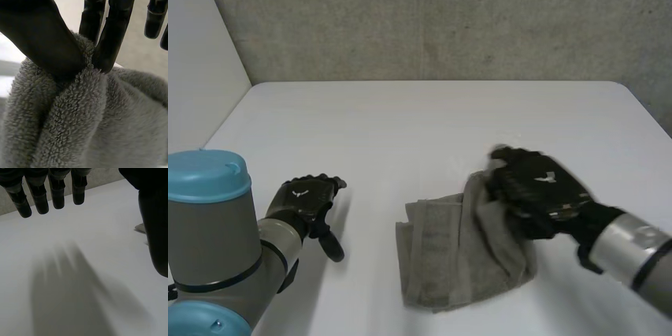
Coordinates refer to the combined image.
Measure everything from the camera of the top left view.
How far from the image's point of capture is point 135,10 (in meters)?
0.85

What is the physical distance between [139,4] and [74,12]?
1.032ft

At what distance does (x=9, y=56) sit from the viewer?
0.50 meters

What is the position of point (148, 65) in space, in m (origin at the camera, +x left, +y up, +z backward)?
(-0.295, 0.083, -0.791)

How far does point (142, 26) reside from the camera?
817 millimetres

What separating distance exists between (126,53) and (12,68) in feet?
1.98

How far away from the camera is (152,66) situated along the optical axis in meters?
0.78

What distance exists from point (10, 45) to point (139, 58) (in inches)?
21.77

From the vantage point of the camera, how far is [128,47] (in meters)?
0.88

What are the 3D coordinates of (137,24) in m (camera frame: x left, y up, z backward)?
(-0.255, 0.286, -0.843)

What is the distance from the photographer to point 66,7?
2.743ft

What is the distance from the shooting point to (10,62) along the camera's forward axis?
0.47 meters

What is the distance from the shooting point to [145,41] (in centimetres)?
80.6

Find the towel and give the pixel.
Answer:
(91, 131)
